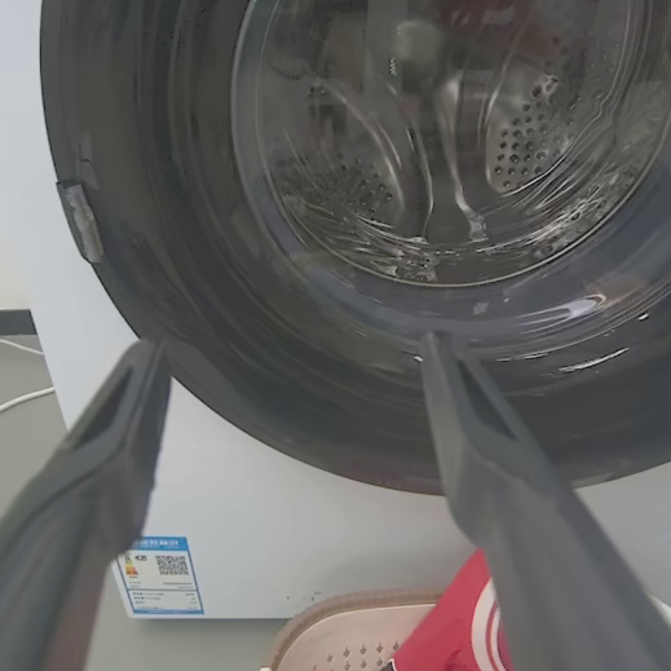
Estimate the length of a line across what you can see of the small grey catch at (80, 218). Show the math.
Real span: about 5.0 cm
Opposite edges: (69, 180), (95, 265)
Span in pixels = sqrt((95 - 69)^2 + (265 - 180)^2) = 89 px
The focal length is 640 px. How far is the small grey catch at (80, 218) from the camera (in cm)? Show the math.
Depth = focal length * real span / span in pixels = 640 * 5.0 / 89 = 36.0 cm
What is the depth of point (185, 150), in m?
0.363
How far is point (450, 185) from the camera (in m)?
0.427
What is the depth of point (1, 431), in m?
0.929
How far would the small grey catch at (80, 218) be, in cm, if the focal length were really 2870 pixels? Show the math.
Depth = focal length * real span / span in pixels = 2870 * 5.0 / 89 = 161.2 cm
